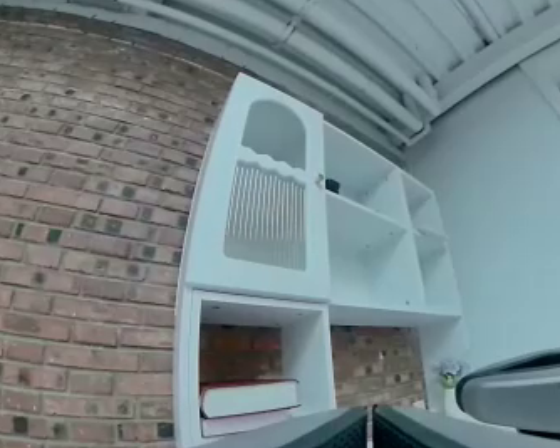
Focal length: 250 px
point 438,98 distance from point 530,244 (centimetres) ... 120
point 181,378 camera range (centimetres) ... 37
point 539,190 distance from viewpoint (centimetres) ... 83
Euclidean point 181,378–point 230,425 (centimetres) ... 11
